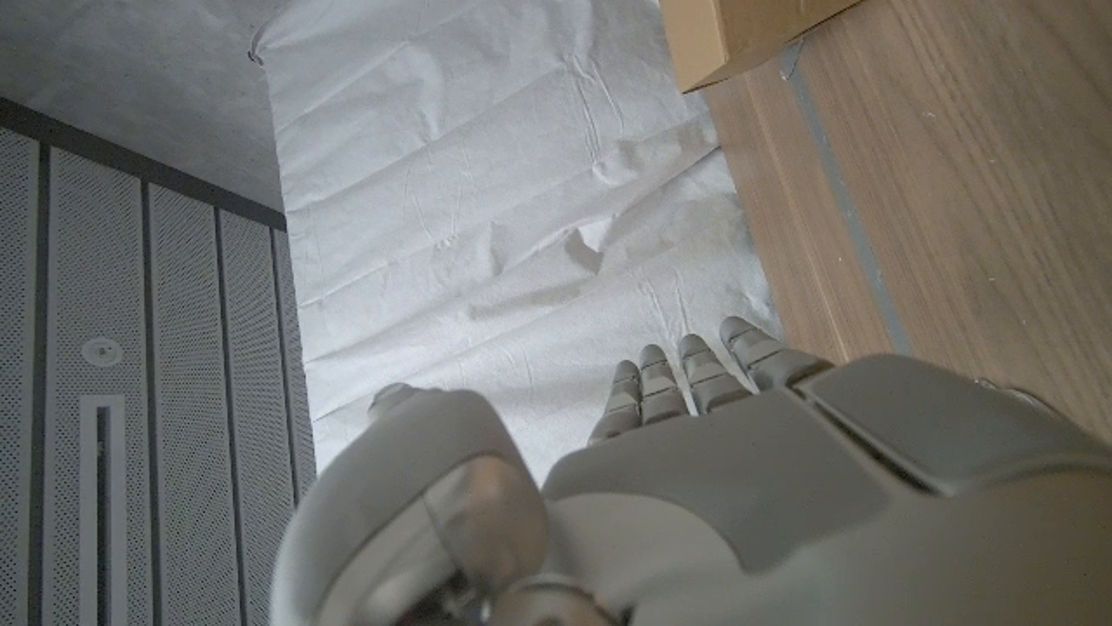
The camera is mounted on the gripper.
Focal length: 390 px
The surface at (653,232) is 0.130 m above the table.
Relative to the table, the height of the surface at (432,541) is 0.184 m.
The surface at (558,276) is 0.293 m above the table.
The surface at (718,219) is 0.034 m above the table.
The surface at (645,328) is 0.182 m above the table.
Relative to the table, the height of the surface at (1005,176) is 0.000 m.
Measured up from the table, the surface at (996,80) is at 0.000 m.
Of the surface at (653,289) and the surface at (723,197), the surface at (653,289) is higher.
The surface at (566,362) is 0.318 m above the table.
